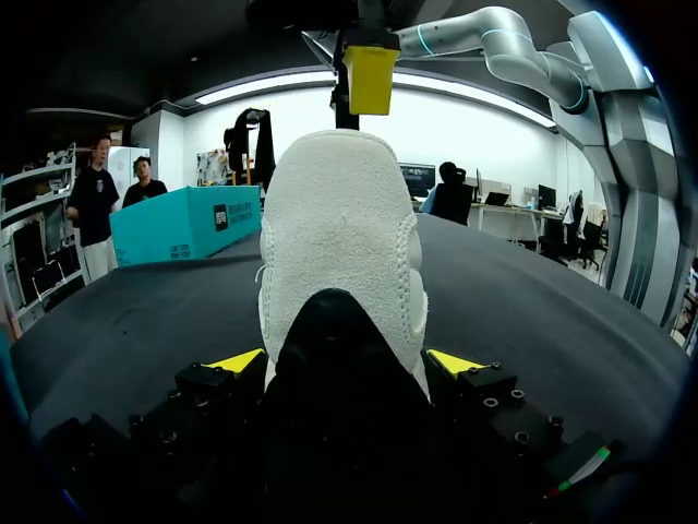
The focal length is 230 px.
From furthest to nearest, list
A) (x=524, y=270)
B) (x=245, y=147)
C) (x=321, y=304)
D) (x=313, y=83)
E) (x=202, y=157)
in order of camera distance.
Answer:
(x=202, y=157) > (x=313, y=83) > (x=245, y=147) > (x=524, y=270) > (x=321, y=304)

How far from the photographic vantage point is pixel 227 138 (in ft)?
7.01

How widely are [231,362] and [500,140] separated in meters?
4.26

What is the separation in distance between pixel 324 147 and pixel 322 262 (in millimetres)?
41

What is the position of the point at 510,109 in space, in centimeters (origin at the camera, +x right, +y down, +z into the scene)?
(270.5, -261.0, 239.2)

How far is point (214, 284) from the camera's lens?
0.865 ft

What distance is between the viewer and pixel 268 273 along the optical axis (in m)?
0.08

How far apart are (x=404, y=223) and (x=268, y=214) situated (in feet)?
0.16

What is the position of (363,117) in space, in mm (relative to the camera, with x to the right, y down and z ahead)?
(226, -2082, 2706)

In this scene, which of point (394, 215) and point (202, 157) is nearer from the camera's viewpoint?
point (394, 215)

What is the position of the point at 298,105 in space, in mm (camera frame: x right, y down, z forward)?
(-696, -2295, 2624)

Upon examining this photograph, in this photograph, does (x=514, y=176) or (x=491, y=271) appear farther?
(x=514, y=176)

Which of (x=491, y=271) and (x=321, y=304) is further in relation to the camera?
(x=491, y=271)

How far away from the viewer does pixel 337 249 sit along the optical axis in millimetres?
76

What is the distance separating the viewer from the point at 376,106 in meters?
0.10

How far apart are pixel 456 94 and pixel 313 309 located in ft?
12.70

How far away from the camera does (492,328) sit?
156 millimetres

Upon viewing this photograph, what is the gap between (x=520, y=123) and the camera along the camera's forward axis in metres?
2.60

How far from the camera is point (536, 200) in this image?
2.89m

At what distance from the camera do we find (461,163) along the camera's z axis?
2905mm

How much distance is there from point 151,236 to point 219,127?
137.70 inches

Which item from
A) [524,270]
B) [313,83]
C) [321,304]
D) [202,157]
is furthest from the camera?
[202,157]

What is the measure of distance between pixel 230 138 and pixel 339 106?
8.851 feet
